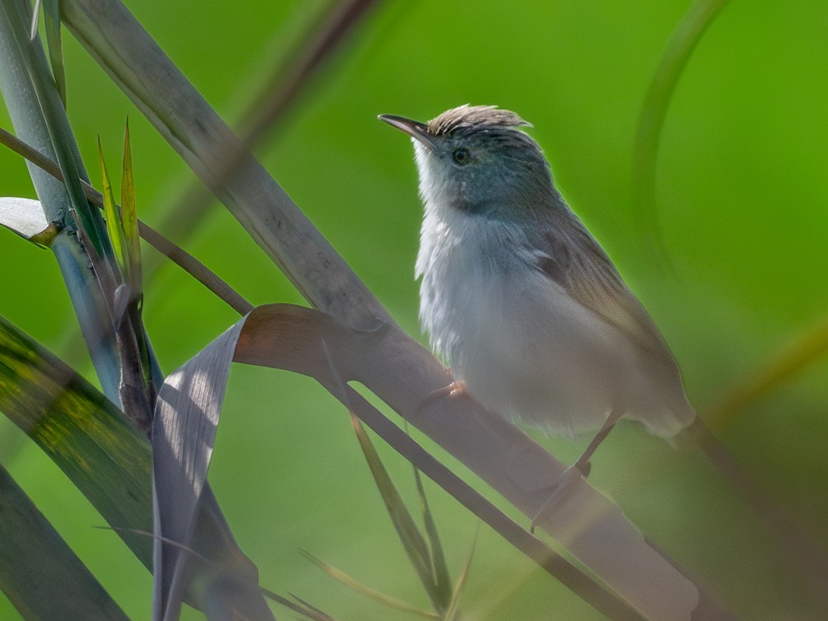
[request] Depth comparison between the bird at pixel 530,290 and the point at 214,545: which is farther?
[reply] The bird at pixel 530,290.
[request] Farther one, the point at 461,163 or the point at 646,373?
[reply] The point at 461,163.
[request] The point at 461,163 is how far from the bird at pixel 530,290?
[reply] 4.1 cm.
